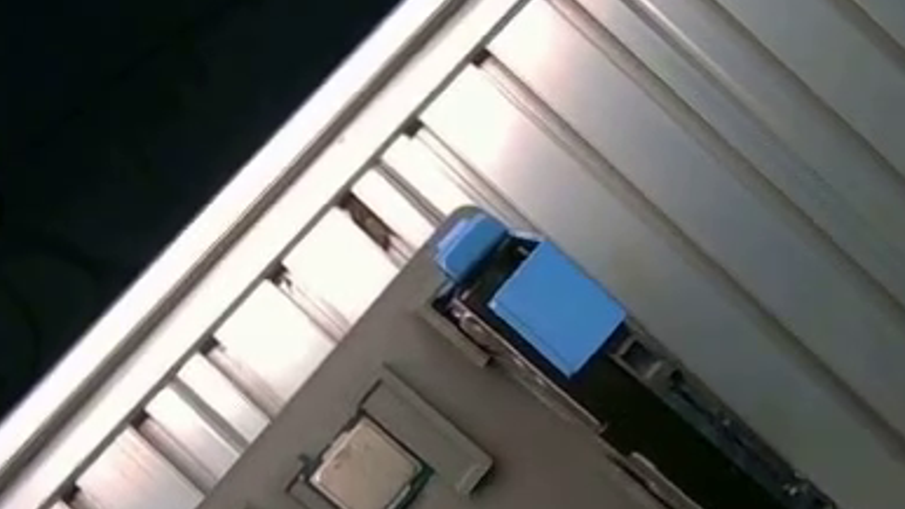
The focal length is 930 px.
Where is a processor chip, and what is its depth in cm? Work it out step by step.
Pixel: (366, 472)
Edge pixels: (331, 444), (401, 503)
Apparent size = sqrt((401 - 331)**2 + (503 - 444)**2) = 92 px
True size ~ 3.5 cm
Distance = focal length * true size / apparent size = 930 * 3.5 / 92 = 35.4 cm
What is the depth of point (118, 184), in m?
1.18
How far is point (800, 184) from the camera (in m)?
0.38
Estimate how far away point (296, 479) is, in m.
0.35
